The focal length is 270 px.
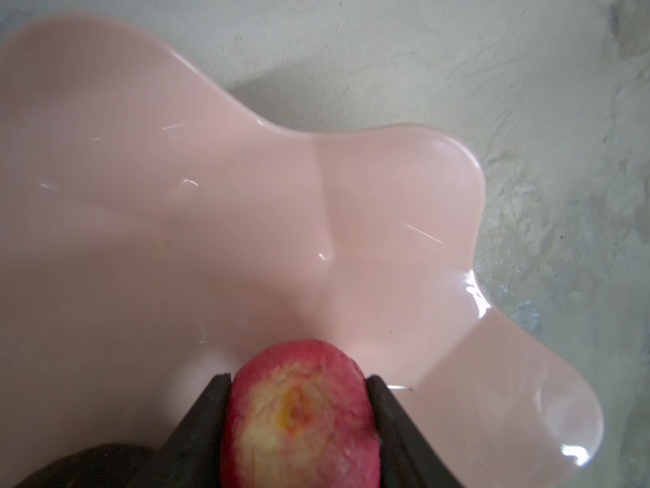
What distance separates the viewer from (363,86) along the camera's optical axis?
146 mm

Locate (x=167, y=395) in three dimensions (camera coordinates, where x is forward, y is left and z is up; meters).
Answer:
(0.112, 0.068, -0.061)

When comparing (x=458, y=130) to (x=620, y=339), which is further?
(x=620, y=339)

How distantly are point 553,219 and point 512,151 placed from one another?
0.053 metres

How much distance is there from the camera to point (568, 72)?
200 mm

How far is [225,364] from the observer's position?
0.120 metres

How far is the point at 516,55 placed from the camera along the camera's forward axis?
0.605ft

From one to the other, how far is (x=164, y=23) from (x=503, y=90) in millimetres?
194

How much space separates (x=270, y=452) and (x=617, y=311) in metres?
0.266

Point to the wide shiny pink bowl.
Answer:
(133, 190)

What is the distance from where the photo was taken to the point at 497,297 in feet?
0.596

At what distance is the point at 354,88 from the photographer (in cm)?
14.4

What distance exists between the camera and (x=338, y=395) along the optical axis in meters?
0.084

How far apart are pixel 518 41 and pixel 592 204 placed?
0.381ft

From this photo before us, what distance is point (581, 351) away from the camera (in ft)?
0.684

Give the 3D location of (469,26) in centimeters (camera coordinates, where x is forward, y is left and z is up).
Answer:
(17.1, -8.6, 12.3)

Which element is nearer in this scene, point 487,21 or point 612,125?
point 487,21

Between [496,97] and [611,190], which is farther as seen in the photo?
[611,190]

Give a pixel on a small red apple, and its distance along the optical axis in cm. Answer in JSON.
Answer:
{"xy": [298, 425], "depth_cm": 7.6}
